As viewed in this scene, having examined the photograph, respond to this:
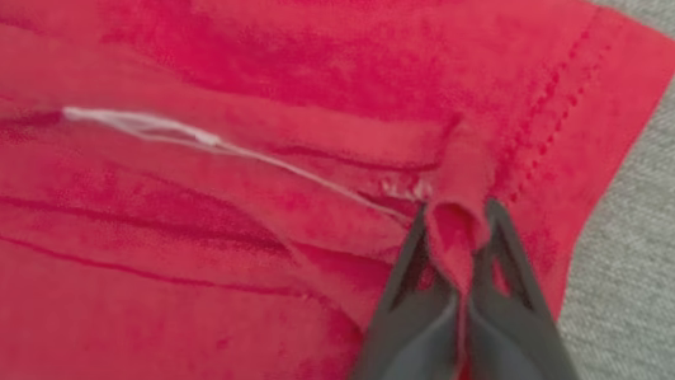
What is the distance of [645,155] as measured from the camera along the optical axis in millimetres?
108

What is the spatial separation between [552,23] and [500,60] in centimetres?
1.2

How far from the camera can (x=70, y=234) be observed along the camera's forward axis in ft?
0.416

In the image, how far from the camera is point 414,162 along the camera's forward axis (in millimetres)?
111

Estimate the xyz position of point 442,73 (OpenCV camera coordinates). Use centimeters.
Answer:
(1.9, -2.1, 11.1)

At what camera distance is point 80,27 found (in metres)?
0.125

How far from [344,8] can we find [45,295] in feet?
0.254

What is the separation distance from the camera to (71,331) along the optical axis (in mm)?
125

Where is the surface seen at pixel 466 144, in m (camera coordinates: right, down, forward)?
(0.022, -0.008, 0.107)

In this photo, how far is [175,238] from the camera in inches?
4.83

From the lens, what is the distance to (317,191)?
11.5 centimetres

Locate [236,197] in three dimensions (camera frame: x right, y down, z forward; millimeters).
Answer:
(-18, 1, 118)

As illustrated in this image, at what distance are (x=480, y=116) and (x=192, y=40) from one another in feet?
0.184

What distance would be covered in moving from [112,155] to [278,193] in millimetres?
33

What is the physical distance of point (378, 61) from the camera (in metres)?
0.114

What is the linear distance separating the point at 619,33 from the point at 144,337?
0.104 m

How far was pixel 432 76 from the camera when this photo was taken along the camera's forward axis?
11.2 centimetres
